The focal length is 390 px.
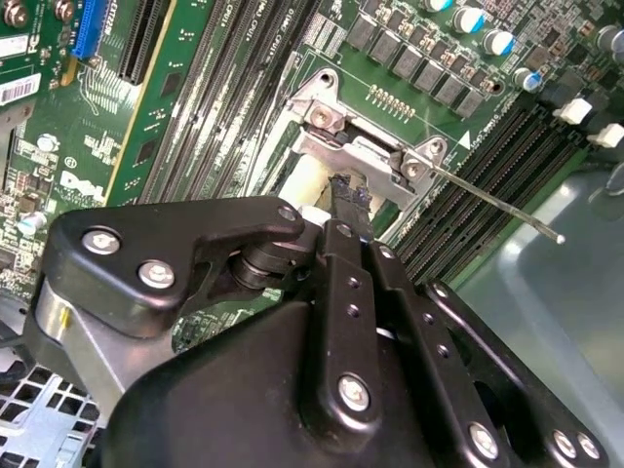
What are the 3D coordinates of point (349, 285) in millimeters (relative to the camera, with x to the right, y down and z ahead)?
(9, 13, 92)

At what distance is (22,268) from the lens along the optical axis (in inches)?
8.08

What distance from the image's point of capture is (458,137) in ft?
0.545

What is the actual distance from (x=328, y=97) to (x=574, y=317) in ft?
0.430

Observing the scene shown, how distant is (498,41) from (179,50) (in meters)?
0.113

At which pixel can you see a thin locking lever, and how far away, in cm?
(497, 203), 12.7 cm

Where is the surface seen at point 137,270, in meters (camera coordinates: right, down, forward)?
(-0.030, 0.007, 0.068)

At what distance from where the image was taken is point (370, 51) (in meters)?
0.145

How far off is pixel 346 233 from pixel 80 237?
8.0cm

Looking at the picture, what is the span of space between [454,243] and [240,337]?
0.148 meters

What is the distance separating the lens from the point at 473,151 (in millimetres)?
170

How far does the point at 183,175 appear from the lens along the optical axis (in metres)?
0.173

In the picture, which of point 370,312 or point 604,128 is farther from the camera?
point 604,128

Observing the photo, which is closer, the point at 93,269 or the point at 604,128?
the point at 93,269

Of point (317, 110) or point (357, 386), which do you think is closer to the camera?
point (357, 386)

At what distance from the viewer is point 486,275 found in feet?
0.654

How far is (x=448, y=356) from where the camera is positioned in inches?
3.27

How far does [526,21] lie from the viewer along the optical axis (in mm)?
143

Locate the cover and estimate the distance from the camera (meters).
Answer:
[355, 153], 0.154 meters
